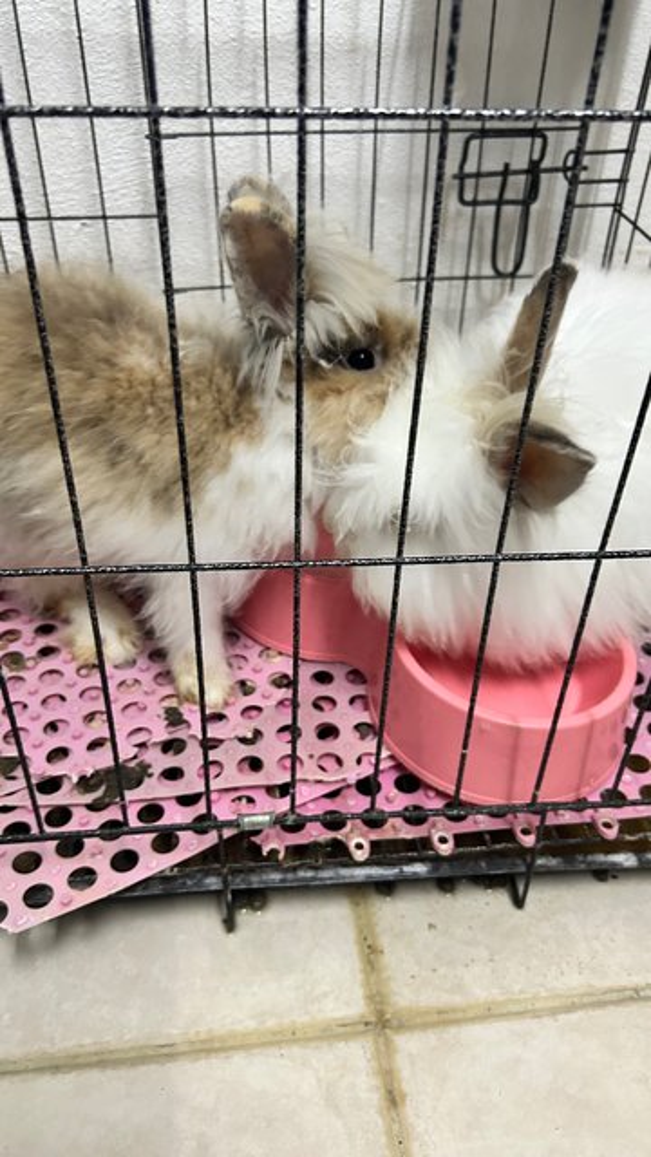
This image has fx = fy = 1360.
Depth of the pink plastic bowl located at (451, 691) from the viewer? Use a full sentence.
Relative to the camera, the pink plastic bowl located at (451, 691) sits at a depth of 72.5 centimetres.

